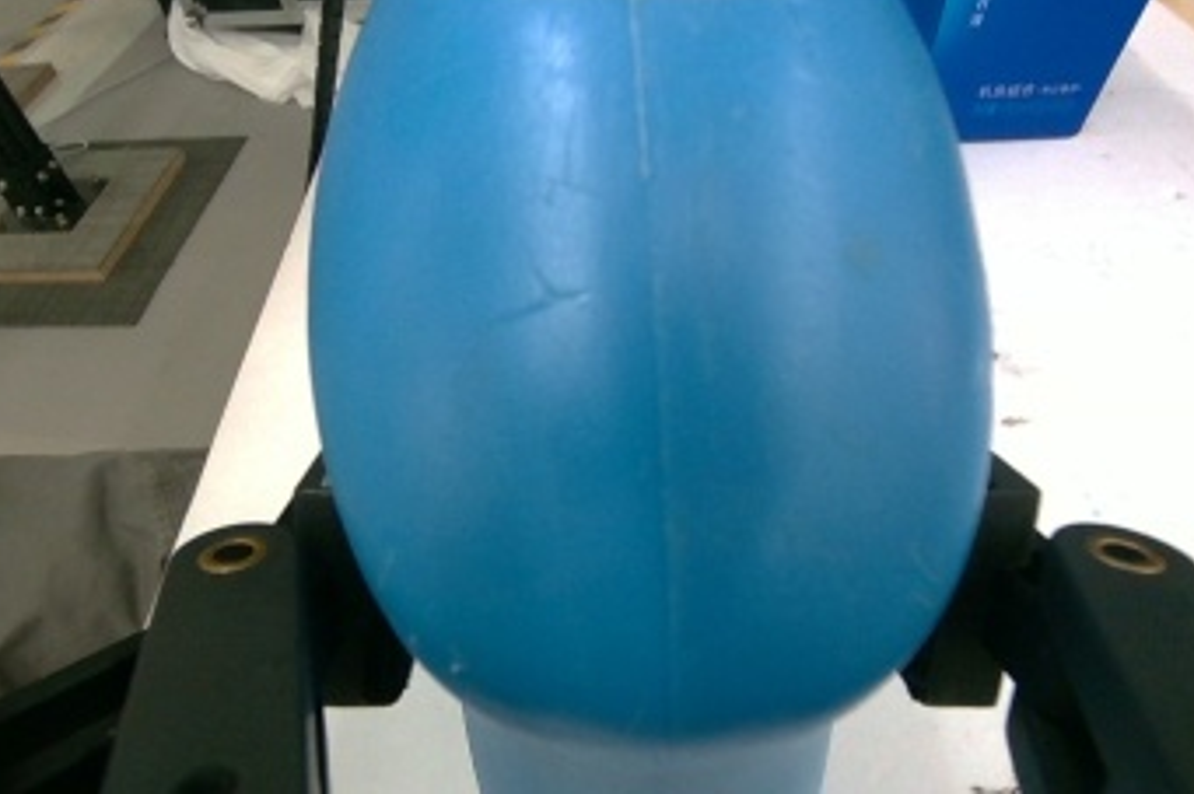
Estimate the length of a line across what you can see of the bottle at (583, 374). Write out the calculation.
True size ≈ 5.5 cm
Opposite edges: (313, 374), (989, 374)
Size in the image = 989 - 313 = 676 px
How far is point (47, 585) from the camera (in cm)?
33.5
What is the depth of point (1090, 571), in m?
0.07
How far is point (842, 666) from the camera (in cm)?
6.0
